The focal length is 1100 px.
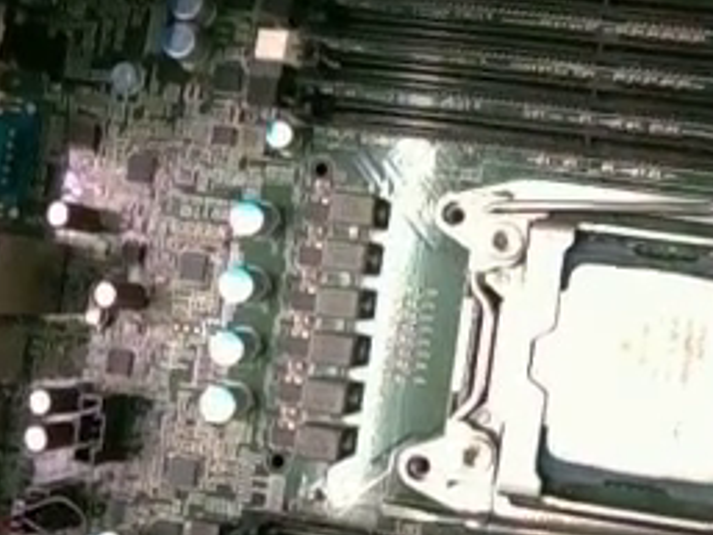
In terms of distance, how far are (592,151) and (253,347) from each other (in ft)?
0.284

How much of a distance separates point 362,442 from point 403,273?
3.8 cm

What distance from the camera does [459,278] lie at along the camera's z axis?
24.2 cm

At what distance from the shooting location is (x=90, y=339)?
26.7 centimetres

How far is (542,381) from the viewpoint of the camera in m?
0.230

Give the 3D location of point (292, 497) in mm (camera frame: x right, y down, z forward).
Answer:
(-13, 51, 251)

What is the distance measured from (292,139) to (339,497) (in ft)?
0.262

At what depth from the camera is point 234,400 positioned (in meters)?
0.248

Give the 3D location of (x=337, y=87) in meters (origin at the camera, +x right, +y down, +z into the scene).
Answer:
(-0.004, -0.041, 0.250)

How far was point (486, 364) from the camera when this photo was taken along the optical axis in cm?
23.4

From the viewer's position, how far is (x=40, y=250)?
258 mm

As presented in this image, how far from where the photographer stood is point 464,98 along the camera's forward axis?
0.243 m

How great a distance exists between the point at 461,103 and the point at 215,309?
0.073m

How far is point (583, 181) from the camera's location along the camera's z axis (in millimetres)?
234

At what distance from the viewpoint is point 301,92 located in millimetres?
242

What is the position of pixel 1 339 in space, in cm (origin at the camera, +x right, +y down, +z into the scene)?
(-7.8, 1.6, 26.1)

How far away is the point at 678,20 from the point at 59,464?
17.2cm

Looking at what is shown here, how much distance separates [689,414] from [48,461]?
0.147 m
